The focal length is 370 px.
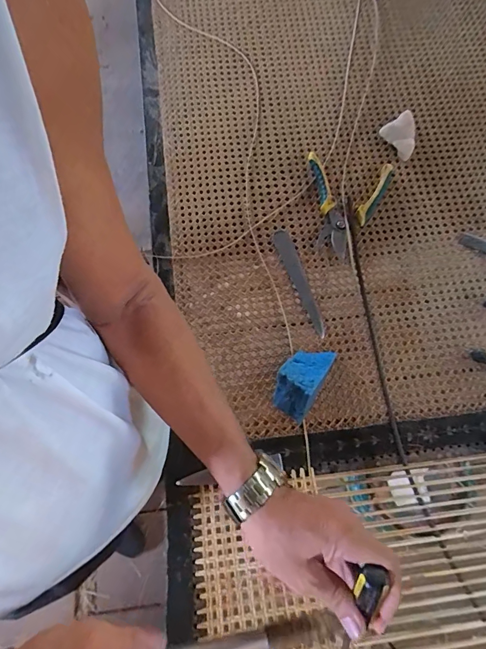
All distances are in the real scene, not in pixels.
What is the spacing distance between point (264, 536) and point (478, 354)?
43.3cm

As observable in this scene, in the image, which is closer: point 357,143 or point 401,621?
point 401,621

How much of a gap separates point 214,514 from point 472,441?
14.86 inches

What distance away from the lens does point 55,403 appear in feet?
0.87

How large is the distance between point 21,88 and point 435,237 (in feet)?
2.01

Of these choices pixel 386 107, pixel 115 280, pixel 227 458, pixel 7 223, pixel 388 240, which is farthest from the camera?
pixel 386 107

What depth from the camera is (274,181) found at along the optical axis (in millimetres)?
623

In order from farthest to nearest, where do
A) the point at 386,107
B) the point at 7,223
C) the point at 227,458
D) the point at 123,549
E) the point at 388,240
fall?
the point at 123,549, the point at 386,107, the point at 388,240, the point at 227,458, the point at 7,223

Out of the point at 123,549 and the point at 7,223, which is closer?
the point at 7,223

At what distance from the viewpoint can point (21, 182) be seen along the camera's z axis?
0.544 feet

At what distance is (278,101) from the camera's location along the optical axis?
661 millimetres

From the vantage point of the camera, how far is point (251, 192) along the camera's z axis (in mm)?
614

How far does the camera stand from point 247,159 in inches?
24.82

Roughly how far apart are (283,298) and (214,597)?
397 millimetres

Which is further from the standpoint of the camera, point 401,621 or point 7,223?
point 401,621

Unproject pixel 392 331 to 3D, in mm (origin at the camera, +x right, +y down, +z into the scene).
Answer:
(229, 10, 560)

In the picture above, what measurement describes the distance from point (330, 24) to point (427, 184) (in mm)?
402

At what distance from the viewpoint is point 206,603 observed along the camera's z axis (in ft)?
1.40

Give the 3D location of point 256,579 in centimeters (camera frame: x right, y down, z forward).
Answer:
(1.6, 30.5, 43.6)

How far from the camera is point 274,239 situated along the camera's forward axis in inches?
23.20

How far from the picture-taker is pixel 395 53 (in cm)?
68.1

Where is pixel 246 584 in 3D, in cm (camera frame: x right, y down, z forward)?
(0.4, 30.9, 43.4)

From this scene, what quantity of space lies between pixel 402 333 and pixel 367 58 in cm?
52.4
